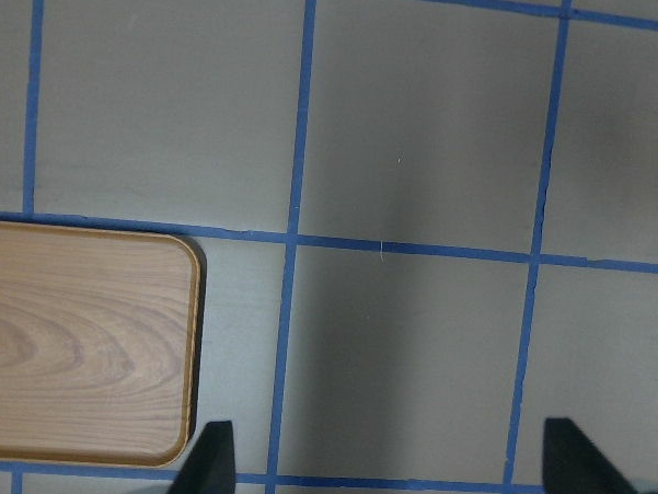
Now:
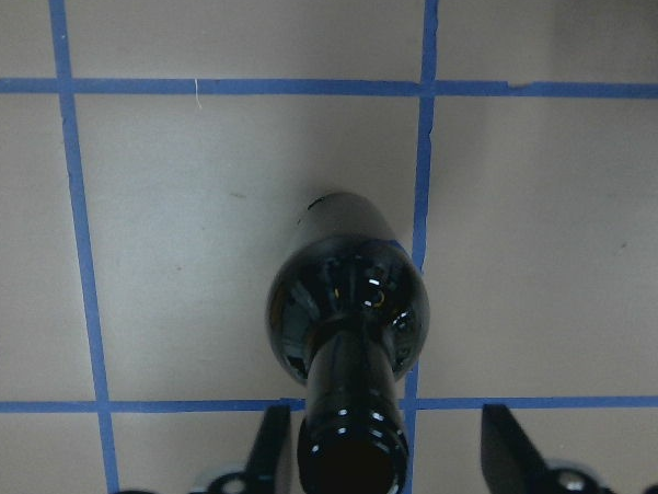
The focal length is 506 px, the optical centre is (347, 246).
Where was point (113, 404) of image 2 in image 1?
[278, 478]
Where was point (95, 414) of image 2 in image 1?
[263, 485]
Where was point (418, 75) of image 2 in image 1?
[529, 249]
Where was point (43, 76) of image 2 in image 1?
[277, 231]
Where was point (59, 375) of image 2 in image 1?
[241, 451]
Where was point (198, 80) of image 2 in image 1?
[383, 242]
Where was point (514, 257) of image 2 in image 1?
[586, 378]
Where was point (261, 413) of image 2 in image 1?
[392, 491]
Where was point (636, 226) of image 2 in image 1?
out of view
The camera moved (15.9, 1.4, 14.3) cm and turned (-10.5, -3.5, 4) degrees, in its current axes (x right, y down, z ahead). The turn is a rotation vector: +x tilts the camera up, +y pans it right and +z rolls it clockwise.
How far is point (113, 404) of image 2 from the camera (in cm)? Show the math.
Match in image 1: (278, 478)
Lens distortion: small
With the camera's turn undone = (278, 478) rotated by (10.5, 3.5, -4) degrees = (325, 375)
Shift in x = 325 - 113 = 212 px
Pixels from centre = 325 - 347 = -22 px
Depth = (focal length * move right - pixels from centre * move ahead) / shift = (506 * 15.9 - (-22) * 14.3) / 212 = (8045.4 - (-314.6)) / 212 = 8360 / 212 = 39.4 cm
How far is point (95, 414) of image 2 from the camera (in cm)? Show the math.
Match in image 1: (263, 485)
Lens distortion: small
With the camera's turn undone = (263, 485) rotated by (10.5, 3.5, -4) degrees = (311, 382)
Shift in x = 311 - 95 = 216 px
Pixels from centre = 311 - 347 = -36 px
Depth = (focal length * move right - pixels from centre * move ahead) / shift = (506 * 15.9 - (-36) * 14.3) / 216 = (8045.4 - (-514.8)) / 216 = 8560.2 / 216 = 39.6 cm
